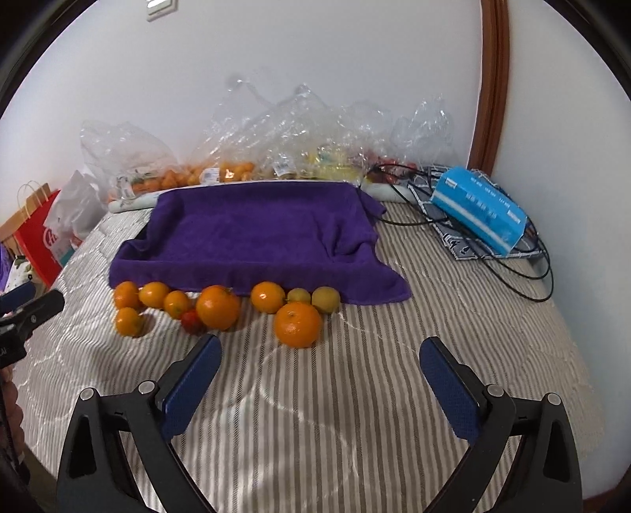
- What's the depth to the purple towel at (310, 236)? Roughly is fine. Answer in a sentence.
- The purple towel at (310, 236) appears at a camera distance of 13 inches.
- Please compute the straight-line distance between the purple towel at (310, 236) and the large orange at (296, 321). Roughly is fine. Answer in a sentence.
- The direct distance between the purple towel at (310, 236) and the large orange at (296, 321) works out to 6 inches.
- How far off is the blue box from whoever took this picture? Roughly is fine. Answer in a sentence.
- The blue box has a depth from the camera of 12 inches.
- which of the striped mattress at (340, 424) and the large orange at (296, 321) does the camera see from farther away
Answer in a sentence.
- Comparing the striped mattress with the large orange at (296, 321), the object at greater depth is the large orange.
